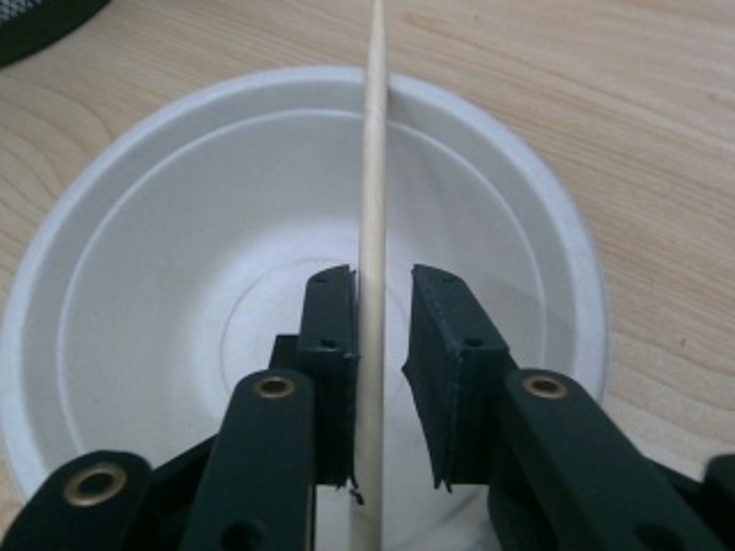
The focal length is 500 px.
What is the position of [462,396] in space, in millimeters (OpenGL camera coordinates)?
(14, -18, -75)

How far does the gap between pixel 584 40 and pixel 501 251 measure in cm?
12.3

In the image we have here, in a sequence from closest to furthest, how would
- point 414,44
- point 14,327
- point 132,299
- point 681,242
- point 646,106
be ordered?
point 14,327 → point 132,299 → point 681,242 → point 646,106 → point 414,44

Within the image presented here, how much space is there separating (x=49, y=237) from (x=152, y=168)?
0.108 feet

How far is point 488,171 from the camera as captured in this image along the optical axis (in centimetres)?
13.0

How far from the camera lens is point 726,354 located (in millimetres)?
147

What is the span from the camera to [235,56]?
0.212m

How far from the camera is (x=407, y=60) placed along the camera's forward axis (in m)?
0.203

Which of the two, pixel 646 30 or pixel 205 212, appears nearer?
pixel 205 212

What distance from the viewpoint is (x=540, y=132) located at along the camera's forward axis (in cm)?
18.4

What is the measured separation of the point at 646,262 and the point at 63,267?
0.554 ft

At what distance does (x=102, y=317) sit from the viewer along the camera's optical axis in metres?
0.130

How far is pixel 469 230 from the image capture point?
143 mm

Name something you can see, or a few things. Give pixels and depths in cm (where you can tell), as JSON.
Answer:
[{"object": "shallow round white paper bowl", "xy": [138, 285], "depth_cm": 14.0}, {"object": "thin pale wooden stick", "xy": [375, 173]}]

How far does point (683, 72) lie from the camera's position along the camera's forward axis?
0.629 ft

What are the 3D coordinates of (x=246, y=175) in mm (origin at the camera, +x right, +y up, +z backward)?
(-37, 31, -151)

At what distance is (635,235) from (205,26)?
0.646 ft

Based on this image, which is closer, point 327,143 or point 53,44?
point 327,143
